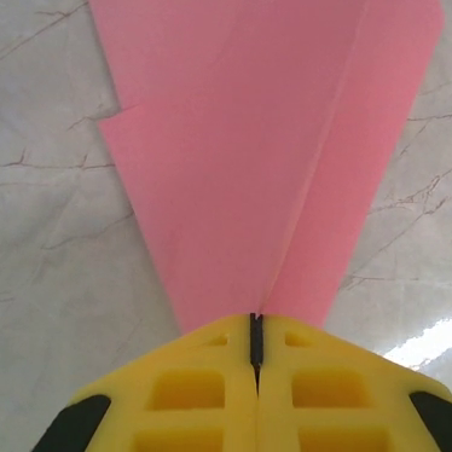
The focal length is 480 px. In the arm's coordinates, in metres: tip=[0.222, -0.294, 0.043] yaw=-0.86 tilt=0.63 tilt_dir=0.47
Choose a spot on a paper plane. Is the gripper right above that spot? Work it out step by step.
Paper plane: pixel (261, 114)
Going straight down, the gripper lands at: (239, 320)
Offset right in the picture ≈ 0.006 m
Offset up in the picture ≈ 0.053 m
Picture right, in the arm's axes = (cos(yaw), sin(yaw)) = (cos(-0.86), sin(-0.86)) = (0.652, -0.758)
Picture up, in the arm's axes = (-sin(yaw), cos(yaw)) = (0.758, 0.652)
Move = offset right × picture right + offset up × picture up = 0.006 × (0.652, -0.758) + 0.053 × (0.758, 0.652) = (0.044, 0.030) m
Target = tip + move = (0.222, -0.294) + (0.044, 0.030) = (0.266, -0.264) m
Length of the move = √(0.044² + 0.030²) = 0.053 m
Lined up (within 0.02 m)? 0.053 ≥ 0.02, so no
